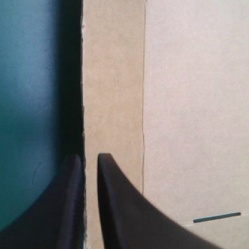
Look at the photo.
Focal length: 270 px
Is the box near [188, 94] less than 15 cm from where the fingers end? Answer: no
